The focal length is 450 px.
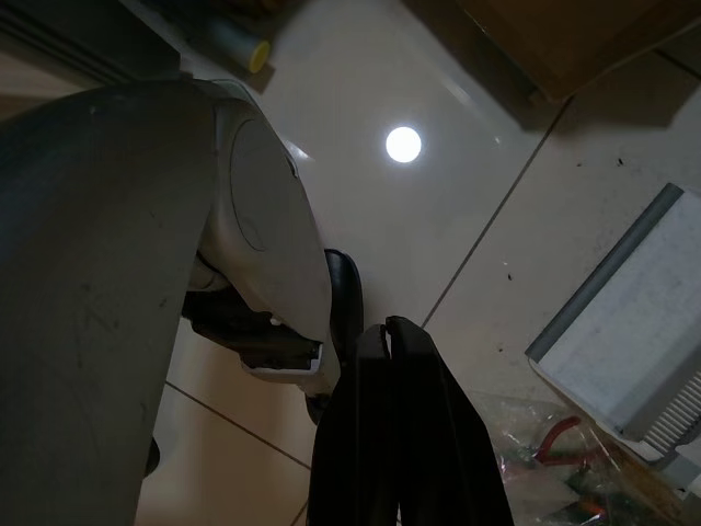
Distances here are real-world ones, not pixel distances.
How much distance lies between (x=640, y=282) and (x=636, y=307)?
2.4 centimetres

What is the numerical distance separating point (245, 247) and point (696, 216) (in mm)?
446

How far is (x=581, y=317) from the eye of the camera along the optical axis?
1.391 ft

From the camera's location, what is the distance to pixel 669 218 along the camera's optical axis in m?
0.42

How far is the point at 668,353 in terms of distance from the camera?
15.65 inches

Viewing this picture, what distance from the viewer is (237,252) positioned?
0.560 feet

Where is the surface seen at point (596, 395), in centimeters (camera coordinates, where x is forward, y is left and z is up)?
(40.4, -22.8, -12.8)

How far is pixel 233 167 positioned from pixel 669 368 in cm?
42.7

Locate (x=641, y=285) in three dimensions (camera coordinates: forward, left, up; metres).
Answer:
(0.412, -0.275, -0.028)

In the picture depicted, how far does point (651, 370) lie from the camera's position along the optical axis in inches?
15.66

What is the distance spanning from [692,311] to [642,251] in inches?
2.64

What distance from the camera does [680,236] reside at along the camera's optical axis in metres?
0.41

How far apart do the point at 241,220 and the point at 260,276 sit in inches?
1.07

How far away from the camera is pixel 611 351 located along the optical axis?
16.04 inches

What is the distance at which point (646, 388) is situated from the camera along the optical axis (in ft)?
1.30

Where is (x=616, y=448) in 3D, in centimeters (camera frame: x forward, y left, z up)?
(38.9, -23.7, -17.2)

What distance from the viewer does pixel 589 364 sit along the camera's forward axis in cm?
41.0
